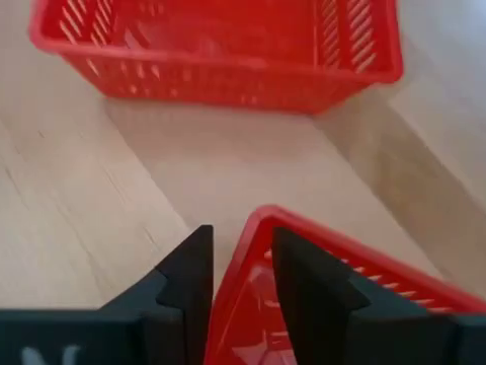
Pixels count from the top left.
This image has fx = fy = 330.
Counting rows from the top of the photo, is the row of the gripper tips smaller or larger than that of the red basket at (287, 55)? The row number is larger for the gripper tips.
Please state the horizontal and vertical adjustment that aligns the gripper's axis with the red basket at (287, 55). To center the red basket at (287, 55) on the tool axis, the gripper moves 3.4 cm right and 5.9 cm up.
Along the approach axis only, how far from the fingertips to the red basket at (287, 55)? Measured along the approach axis, the fingertips are short of the red basket at (287, 55) by 12.4 cm.
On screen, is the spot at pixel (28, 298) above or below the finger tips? In the photo, the spot at pixel (28, 298) is below the finger tips.
